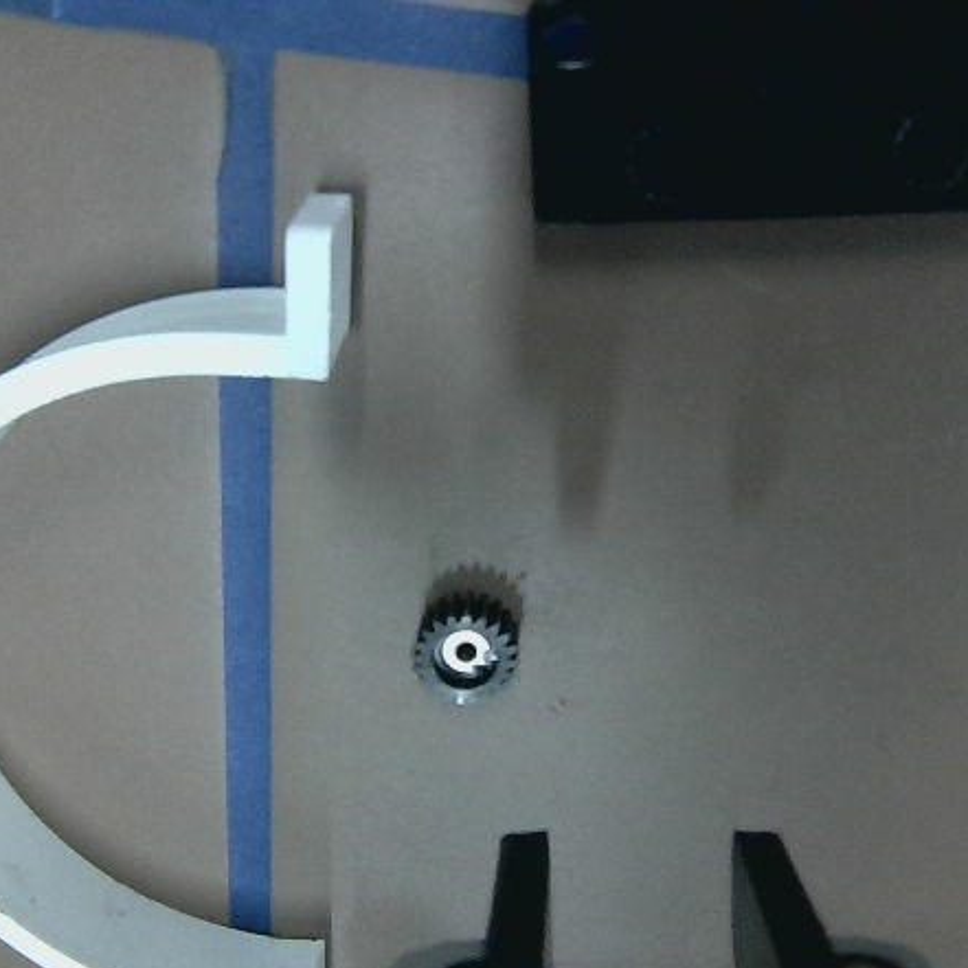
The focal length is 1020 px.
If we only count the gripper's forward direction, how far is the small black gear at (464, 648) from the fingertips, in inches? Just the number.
2.0
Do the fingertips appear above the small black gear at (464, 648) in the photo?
no
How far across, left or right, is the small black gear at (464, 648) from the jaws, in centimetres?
left by 3.3
